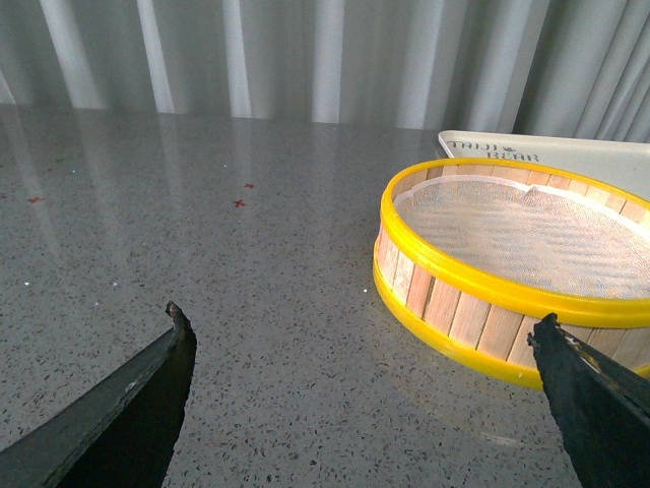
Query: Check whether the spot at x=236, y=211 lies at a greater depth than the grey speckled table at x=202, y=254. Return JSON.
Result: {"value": true}
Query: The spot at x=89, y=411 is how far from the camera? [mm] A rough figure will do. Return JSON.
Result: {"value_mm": 68}
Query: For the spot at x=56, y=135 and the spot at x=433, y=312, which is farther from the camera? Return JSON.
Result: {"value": "spot at x=56, y=135"}
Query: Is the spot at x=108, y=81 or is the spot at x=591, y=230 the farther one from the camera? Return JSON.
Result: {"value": "spot at x=108, y=81"}
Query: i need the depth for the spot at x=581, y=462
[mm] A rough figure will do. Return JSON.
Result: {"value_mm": 84}
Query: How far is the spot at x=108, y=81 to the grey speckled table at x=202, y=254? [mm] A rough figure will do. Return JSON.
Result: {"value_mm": 549}
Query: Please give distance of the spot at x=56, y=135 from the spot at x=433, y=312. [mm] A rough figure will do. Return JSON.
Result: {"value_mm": 634}
